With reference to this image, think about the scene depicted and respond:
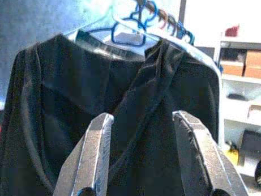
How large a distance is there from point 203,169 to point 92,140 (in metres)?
0.04

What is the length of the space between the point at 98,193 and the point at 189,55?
337 mm

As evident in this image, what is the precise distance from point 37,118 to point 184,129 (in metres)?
0.36

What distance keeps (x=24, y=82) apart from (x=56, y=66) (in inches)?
2.61

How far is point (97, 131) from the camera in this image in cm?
8.6

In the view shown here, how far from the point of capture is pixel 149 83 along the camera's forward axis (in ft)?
1.17

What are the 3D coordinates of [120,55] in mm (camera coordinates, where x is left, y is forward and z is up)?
(19, 482, 88)

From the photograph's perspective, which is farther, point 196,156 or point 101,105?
point 101,105

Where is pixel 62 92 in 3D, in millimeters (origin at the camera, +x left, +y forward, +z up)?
(117, 403, 9)

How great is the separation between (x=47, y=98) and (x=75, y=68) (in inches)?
2.88

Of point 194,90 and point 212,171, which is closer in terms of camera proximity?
point 212,171

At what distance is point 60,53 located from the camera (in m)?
0.41

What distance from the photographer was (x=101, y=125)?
8.8 cm

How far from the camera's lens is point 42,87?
16.20 inches

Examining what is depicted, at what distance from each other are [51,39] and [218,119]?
0.32 m

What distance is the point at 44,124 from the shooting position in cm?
40.6

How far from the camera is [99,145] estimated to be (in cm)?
8.0

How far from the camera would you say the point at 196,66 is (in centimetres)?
37.1

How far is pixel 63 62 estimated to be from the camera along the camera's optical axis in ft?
1.34

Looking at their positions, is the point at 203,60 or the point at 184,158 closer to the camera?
the point at 184,158

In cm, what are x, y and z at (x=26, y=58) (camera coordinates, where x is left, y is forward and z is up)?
(19.3, 42.8, 7.3)
